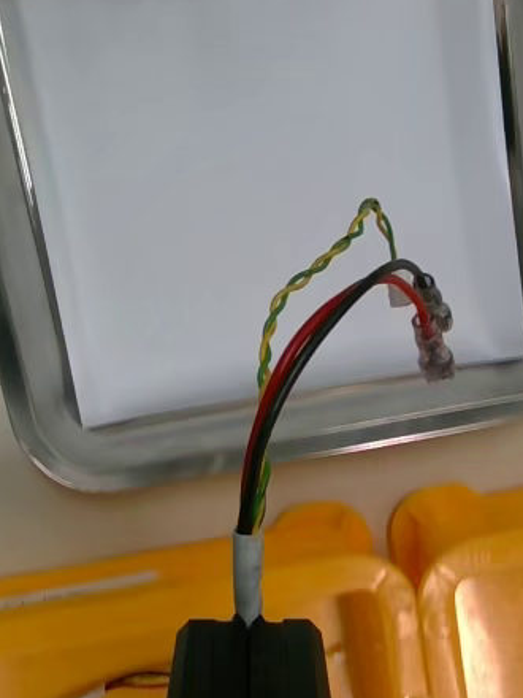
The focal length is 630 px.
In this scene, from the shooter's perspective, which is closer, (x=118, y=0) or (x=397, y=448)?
(x=118, y=0)

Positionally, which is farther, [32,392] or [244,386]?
[244,386]

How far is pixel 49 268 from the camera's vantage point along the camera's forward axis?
0.278 m

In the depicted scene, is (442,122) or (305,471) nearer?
(442,122)

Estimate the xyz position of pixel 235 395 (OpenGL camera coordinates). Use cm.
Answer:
(-1.2, -2.2, -29.5)

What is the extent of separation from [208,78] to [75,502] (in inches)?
8.12

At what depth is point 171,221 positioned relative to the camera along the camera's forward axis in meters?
0.277

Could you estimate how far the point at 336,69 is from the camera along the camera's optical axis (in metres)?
0.267

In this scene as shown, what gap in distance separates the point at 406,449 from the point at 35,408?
174mm

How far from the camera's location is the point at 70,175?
0.888ft

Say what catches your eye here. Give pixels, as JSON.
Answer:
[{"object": "cable", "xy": [300, 351]}]

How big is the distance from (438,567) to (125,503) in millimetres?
148

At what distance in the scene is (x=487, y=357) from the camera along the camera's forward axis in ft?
0.969

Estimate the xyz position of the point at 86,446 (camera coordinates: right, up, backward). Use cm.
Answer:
(-7.8, -4.3, -27.9)

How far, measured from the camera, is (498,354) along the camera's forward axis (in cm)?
29.4

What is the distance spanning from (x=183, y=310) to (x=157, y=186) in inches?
2.21

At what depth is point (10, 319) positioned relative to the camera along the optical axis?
25.4 cm

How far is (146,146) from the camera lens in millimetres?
270
